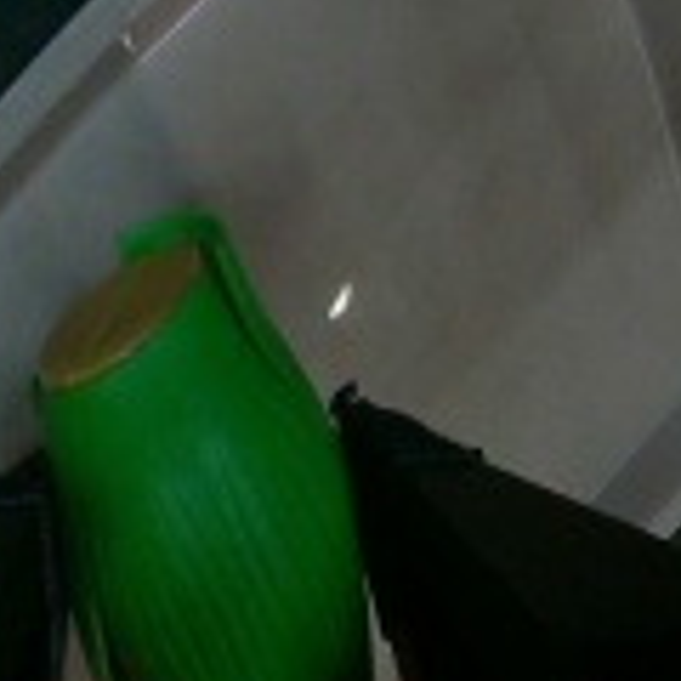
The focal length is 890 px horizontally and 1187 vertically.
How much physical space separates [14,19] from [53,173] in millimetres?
22

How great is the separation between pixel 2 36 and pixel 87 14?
0.018m

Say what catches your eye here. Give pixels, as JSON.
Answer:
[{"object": "corn", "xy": [218, 570]}]

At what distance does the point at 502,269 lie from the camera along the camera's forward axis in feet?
0.634

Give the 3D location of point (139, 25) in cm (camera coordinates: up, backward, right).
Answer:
(4.2, -15.4, -3.6)

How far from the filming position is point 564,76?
7.34 inches

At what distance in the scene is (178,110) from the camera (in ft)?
0.532

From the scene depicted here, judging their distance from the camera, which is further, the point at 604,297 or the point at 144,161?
the point at 604,297

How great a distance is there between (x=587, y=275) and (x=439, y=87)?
0.048 meters

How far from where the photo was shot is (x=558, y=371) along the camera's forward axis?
204mm

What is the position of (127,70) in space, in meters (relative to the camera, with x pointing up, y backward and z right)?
(0.037, -0.157, -0.038)

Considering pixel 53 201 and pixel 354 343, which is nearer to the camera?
pixel 53 201

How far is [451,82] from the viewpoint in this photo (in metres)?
0.179

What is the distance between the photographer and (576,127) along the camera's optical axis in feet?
0.624

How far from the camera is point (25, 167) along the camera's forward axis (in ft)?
0.501

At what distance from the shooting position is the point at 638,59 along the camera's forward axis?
191 mm

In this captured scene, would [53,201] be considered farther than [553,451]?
No
